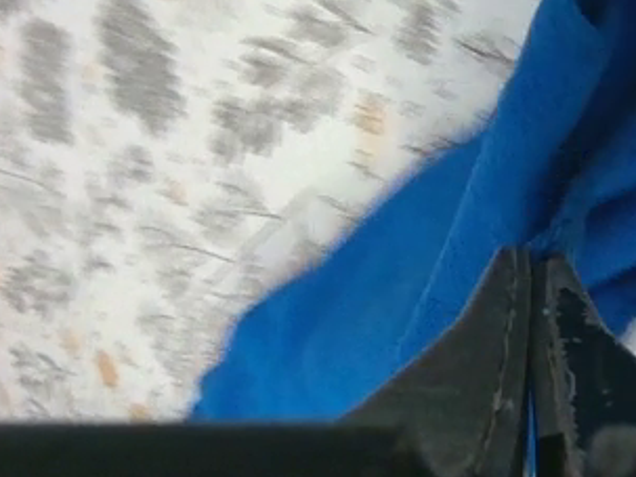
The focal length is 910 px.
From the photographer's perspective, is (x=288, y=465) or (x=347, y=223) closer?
(x=288, y=465)

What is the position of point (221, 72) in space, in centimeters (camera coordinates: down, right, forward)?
(-6.0, -3.3, 33.8)

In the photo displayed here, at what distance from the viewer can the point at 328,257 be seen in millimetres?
313

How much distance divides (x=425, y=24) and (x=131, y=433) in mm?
225

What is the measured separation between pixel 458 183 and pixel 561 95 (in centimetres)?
7.1

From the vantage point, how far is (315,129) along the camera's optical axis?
0.997 feet

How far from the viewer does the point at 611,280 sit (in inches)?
8.05

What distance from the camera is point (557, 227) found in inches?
7.32

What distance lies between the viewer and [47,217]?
503mm

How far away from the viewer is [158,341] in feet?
1.453

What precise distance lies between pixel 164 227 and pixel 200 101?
0.072 m

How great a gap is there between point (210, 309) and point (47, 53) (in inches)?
5.81

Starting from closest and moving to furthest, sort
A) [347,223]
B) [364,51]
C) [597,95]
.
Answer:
[597,95] < [364,51] < [347,223]

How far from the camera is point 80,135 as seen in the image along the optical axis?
0.444 meters

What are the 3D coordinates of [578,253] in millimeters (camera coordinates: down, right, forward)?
(4, 57, 196)

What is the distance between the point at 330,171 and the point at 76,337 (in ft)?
0.841

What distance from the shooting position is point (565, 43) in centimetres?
17.7

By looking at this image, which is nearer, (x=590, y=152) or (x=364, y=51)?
(x=590, y=152)

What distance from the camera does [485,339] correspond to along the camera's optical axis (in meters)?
0.103

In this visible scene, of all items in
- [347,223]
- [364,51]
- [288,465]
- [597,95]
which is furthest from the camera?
[347,223]

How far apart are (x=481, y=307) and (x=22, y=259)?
1.539 ft

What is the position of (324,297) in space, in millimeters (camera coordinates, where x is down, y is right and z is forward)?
(19, 3, 312)

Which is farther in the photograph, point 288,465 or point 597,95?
point 597,95
